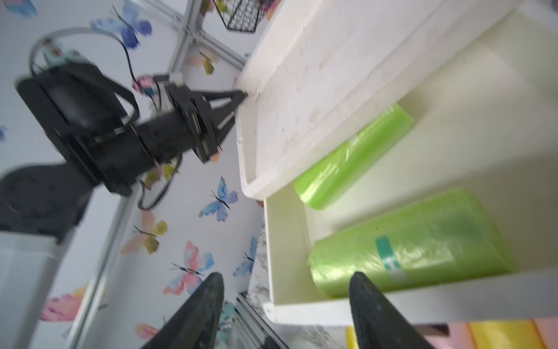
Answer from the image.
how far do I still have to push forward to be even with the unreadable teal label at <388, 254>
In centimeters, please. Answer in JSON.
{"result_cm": 3.6}
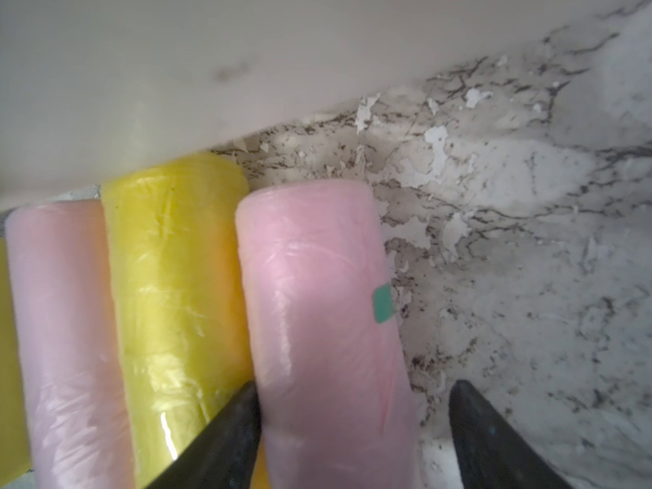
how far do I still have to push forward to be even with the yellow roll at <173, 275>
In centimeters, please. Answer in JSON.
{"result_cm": 1.4}
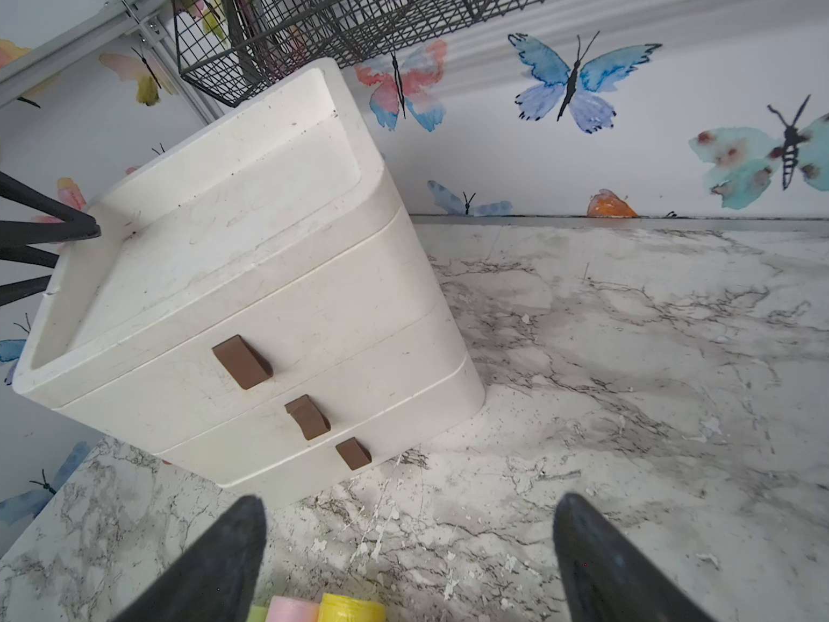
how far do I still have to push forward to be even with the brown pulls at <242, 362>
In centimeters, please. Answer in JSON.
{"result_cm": 13.0}
